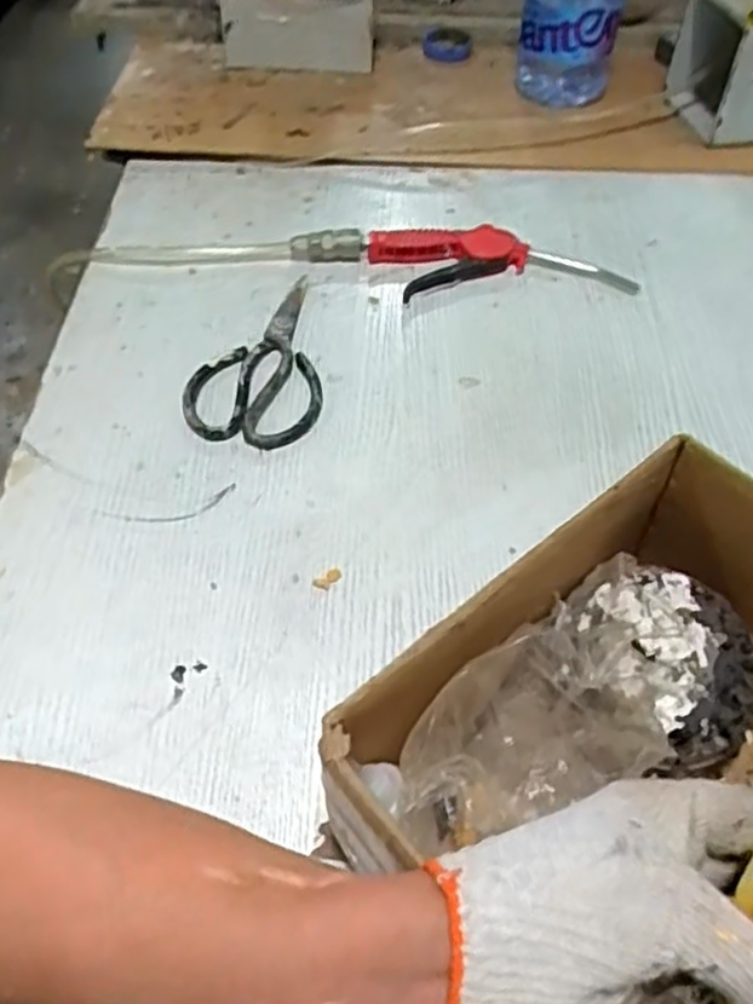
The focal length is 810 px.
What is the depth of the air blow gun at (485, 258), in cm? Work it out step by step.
Opposite edges: (291, 240), (638, 291)
Real size ≈ 30.8 cm
Size in the image = √((638 - 291)² + (291 - 240)²) = 351 px
Distance = focal length · real size / size in the image = 810 · 30.8 / 351 = 71.1 cm
